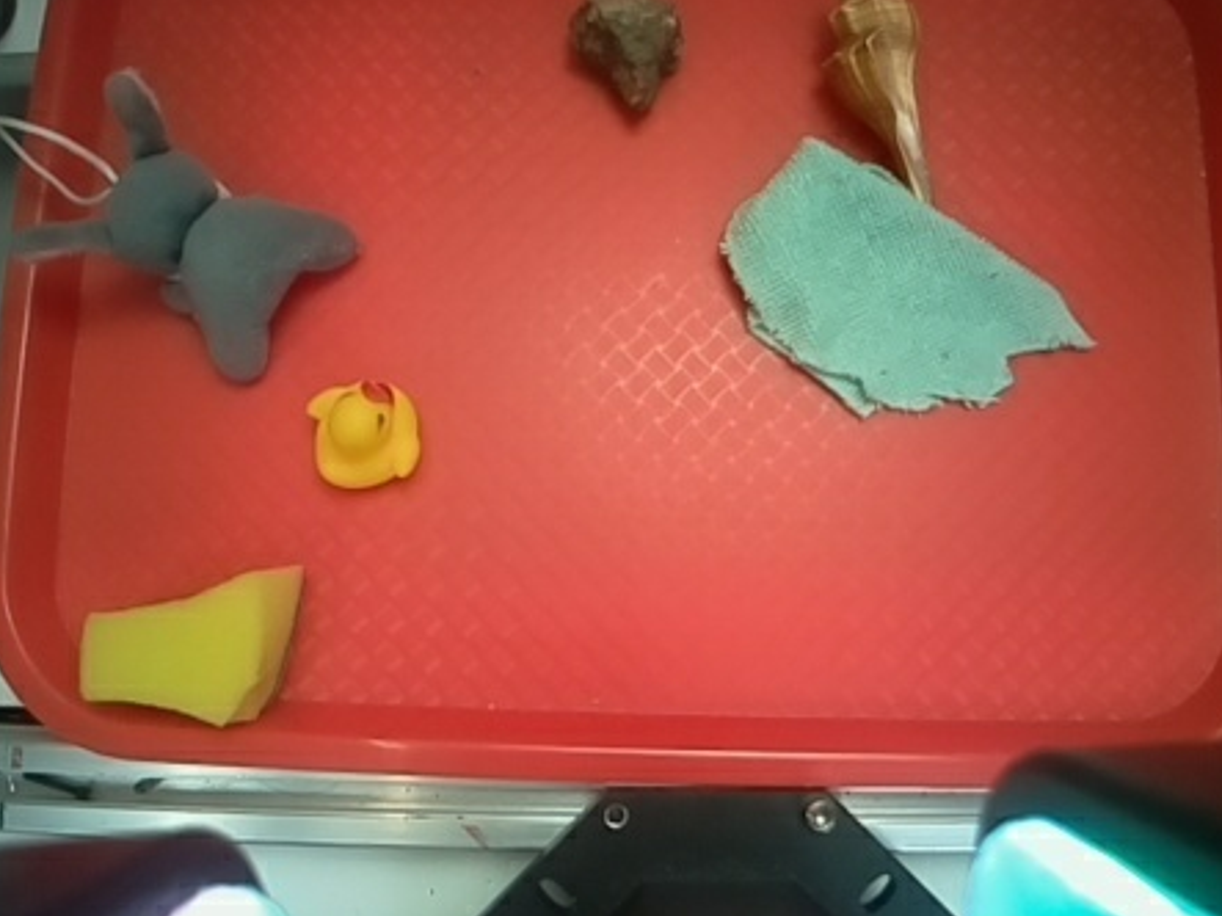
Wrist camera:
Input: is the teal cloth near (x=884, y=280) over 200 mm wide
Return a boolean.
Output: false
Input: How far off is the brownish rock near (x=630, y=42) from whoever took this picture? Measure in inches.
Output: It's roughly 10.6 in from the lens.
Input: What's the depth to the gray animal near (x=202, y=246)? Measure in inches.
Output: Maybe 10.0 in.
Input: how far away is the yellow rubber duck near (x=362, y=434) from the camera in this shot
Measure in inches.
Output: I'd estimate 10.3 in.
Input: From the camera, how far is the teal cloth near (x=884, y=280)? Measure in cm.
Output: 28.3 cm from the camera.
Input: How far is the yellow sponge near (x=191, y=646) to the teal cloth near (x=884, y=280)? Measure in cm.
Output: Approximately 23.2 cm.
